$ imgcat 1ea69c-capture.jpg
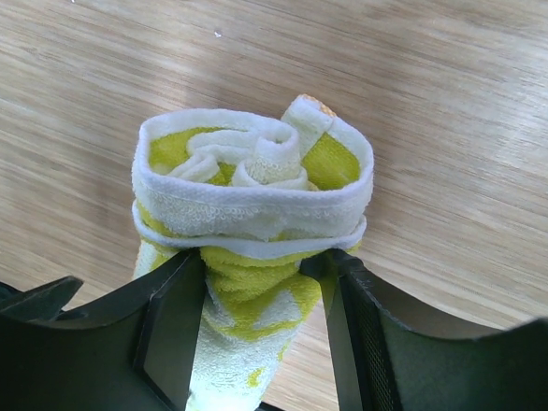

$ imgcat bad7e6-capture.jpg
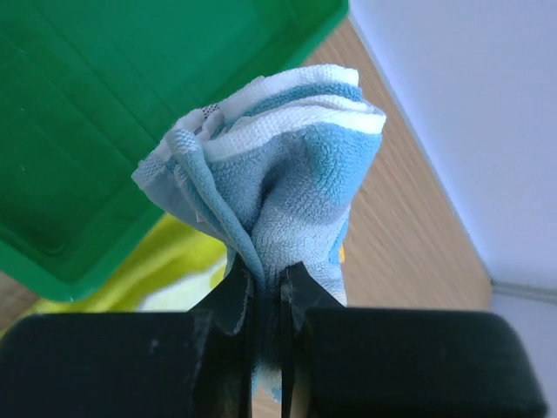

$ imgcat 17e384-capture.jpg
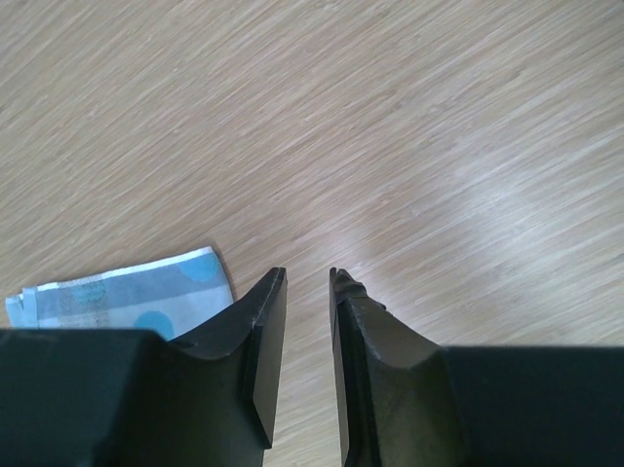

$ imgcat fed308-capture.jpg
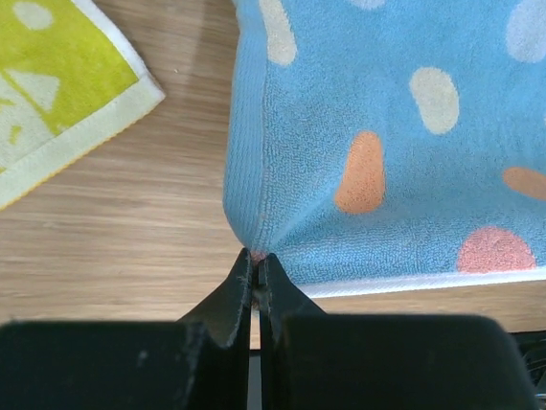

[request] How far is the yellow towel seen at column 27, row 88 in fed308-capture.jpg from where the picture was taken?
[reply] ~180 mm
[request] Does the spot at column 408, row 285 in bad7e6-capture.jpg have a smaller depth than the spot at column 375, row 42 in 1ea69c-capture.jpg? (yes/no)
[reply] no
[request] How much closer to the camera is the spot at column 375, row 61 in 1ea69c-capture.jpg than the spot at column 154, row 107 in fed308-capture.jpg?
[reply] 88 mm
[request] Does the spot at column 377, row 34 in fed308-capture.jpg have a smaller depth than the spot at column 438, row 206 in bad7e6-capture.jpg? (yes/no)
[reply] yes
